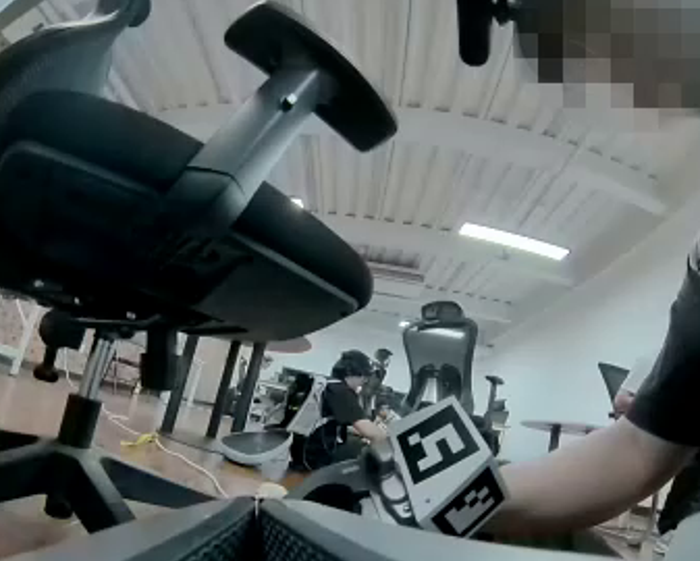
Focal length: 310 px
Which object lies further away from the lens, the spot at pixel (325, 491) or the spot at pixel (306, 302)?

The spot at pixel (306, 302).

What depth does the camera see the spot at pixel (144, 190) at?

That's 21.4 cm.

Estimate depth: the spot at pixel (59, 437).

I'd say 25.8 cm.

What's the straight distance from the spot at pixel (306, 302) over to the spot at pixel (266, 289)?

My estimate is 5.7 cm.

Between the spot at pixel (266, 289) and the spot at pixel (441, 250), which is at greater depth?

That's the spot at pixel (441, 250).

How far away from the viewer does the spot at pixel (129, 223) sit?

The depth is 23.1 cm.

